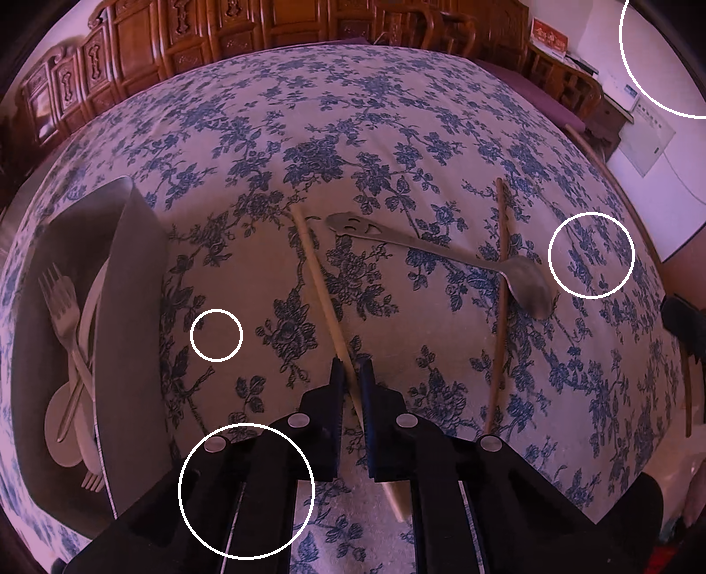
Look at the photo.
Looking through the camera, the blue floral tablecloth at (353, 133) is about 21.5 cm away.
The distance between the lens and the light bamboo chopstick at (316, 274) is 15.1 cm.
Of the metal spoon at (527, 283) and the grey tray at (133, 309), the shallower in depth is the grey tray.
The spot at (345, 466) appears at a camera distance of 11.2 cm.
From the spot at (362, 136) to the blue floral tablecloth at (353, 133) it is 0.9 cm.
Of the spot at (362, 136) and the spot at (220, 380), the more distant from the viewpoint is the spot at (362, 136).
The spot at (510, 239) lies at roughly 17.3 cm from the camera.
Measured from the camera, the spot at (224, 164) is 19.3 cm away.
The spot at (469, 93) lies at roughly 29.5 cm from the camera.
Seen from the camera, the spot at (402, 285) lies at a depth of 15.2 cm.
